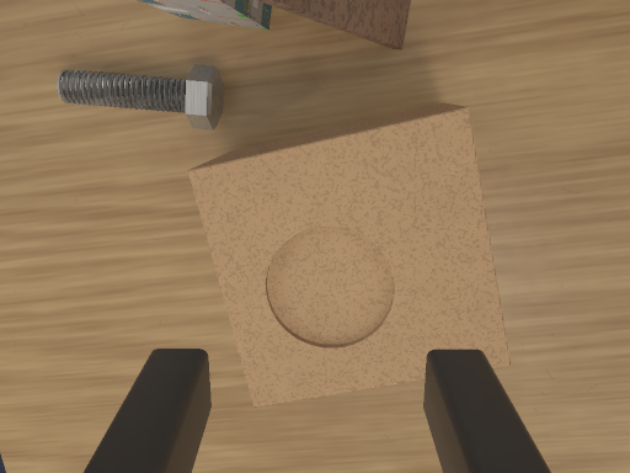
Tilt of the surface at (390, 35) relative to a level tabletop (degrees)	69
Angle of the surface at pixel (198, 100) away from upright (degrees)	90
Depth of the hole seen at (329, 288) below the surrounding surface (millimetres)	3
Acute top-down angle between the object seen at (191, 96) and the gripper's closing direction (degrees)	5
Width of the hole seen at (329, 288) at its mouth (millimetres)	49
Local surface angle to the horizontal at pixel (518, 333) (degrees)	0
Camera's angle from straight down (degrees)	15
